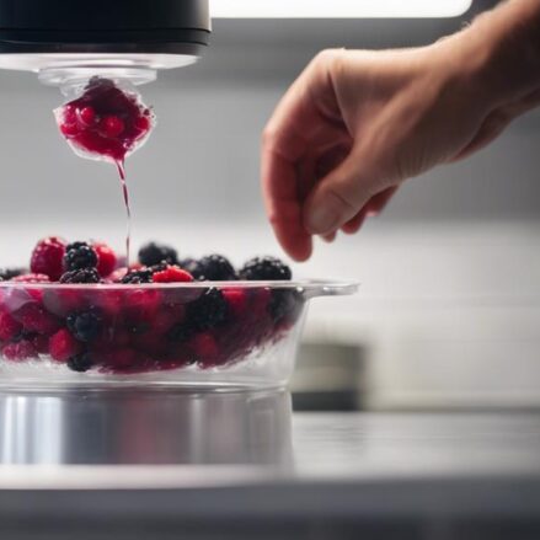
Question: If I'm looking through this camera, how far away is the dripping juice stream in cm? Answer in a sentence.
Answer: By my estimate, the dripping juice stream is 90.3 centimetres from the camera.

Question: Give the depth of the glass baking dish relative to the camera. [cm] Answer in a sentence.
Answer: Looking through the camera, the glass baking dish is about 85.1 centimetres away.

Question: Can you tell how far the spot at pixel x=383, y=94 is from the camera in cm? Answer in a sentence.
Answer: The range from the camera to the spot at pixel x=383, y=94 is 87.3 centimetres.

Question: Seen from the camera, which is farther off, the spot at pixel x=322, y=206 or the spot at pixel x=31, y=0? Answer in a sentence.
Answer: Of the spot at pixel x=322, y=206 and the spot at pixel x=31, y=0, the one with the larger depth is the spot at pixel x=322, y=206.

